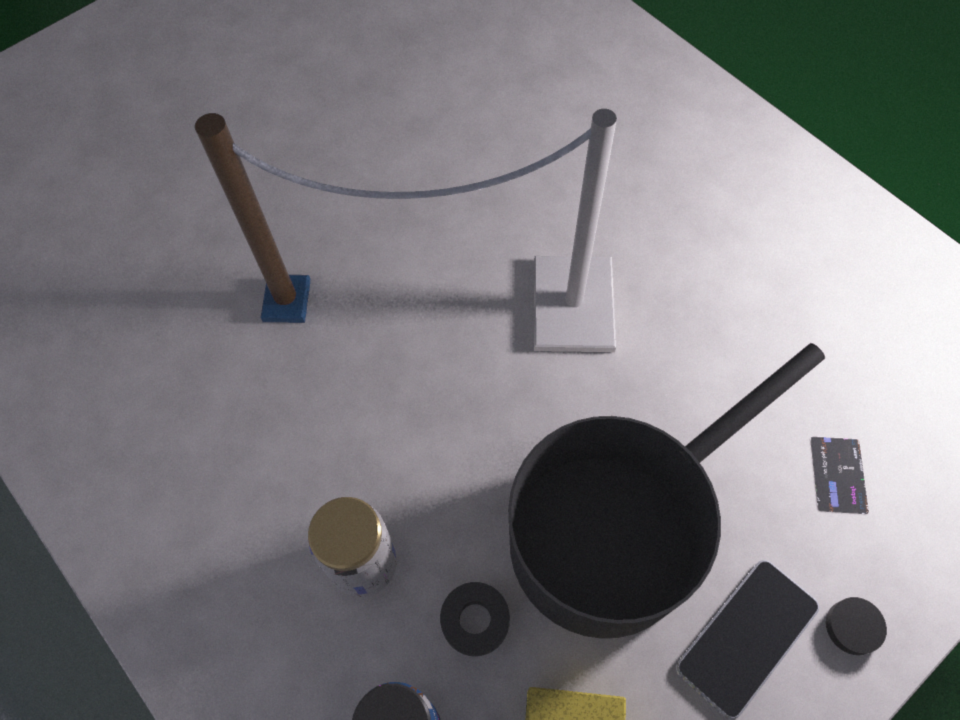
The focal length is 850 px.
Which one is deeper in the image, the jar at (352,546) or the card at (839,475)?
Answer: card
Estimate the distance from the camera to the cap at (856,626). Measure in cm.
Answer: 84.9
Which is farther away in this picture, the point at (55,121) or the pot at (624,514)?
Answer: point at (55,121)
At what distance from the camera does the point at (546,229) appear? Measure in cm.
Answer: 108.3
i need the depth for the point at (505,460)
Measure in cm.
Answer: 94.8
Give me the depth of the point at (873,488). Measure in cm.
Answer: 92.7
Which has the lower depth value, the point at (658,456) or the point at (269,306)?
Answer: point at (658,456)
